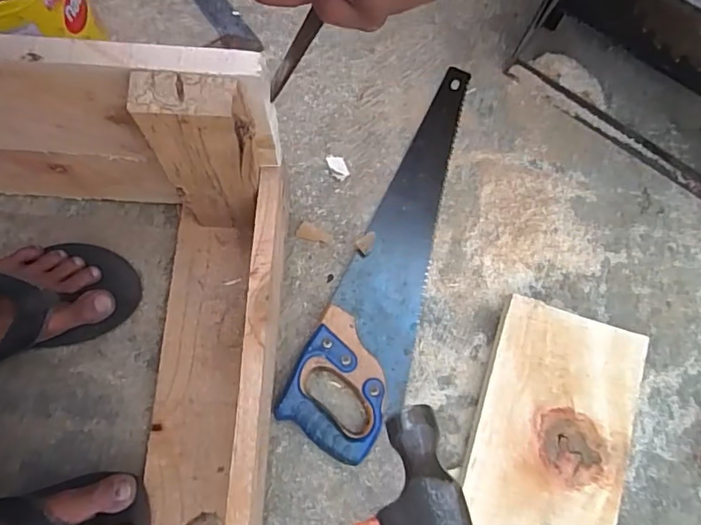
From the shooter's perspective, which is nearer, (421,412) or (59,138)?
(421,412)

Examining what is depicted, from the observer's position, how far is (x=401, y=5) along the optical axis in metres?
0.221

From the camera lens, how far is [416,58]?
0.697 metres

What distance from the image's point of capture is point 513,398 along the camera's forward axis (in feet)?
1.767

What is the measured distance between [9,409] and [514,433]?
0.520m

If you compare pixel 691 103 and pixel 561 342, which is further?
pixel 691 103

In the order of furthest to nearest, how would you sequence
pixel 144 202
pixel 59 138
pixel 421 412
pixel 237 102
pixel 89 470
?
pixel 144 202, pixel 89 470, pixel 59 138, pixel 237 102, pixel 421 412

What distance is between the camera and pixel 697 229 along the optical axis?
2.121 ft

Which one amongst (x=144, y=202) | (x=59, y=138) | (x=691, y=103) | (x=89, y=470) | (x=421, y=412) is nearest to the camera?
(x=421, y=412)

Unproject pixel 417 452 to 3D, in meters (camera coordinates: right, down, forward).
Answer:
(0.028, 0.078, 0.218)

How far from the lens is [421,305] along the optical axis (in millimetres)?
597

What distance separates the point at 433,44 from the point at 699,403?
52.9 cm

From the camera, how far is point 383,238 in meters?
0.611

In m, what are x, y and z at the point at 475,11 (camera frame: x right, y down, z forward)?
(0.170, -0.341, 0.724)

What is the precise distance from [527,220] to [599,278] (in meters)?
0.104

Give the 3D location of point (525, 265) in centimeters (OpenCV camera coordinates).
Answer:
(20.2, 0.3, 61.7)

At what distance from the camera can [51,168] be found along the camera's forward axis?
0.528m

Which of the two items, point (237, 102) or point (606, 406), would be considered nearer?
point (237, 102)

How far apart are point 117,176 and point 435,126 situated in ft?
1.245

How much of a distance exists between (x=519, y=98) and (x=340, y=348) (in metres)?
0.398

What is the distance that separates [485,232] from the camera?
2.056ft

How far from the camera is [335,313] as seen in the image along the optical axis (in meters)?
0.570

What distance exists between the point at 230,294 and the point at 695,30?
22.21 inches
